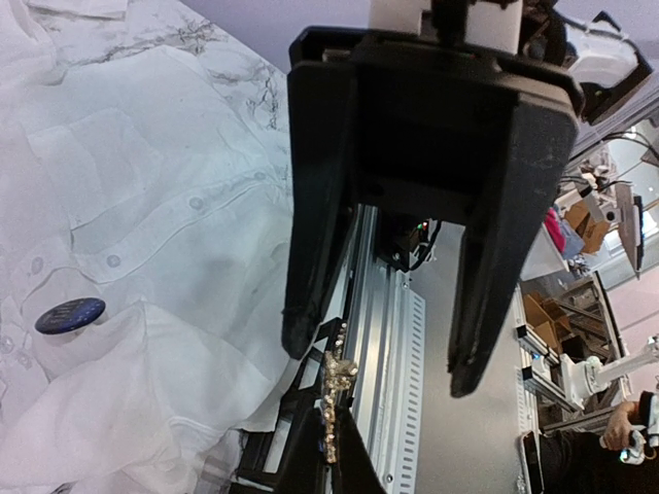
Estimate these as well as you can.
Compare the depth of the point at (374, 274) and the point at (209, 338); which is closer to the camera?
point at (209, 338)
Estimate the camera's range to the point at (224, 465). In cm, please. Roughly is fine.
23
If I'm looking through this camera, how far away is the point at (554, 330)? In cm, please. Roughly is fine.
262
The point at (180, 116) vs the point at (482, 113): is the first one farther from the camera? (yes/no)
yes
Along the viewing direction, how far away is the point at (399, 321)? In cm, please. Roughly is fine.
47
